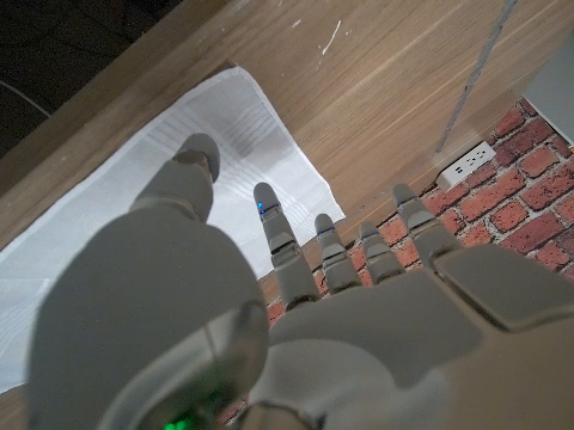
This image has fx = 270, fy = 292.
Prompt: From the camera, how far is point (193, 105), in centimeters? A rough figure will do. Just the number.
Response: 16

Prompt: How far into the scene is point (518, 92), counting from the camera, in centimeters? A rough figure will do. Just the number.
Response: 50

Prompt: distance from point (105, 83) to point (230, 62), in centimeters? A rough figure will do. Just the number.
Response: 6

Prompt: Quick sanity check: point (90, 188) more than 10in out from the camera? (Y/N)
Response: N

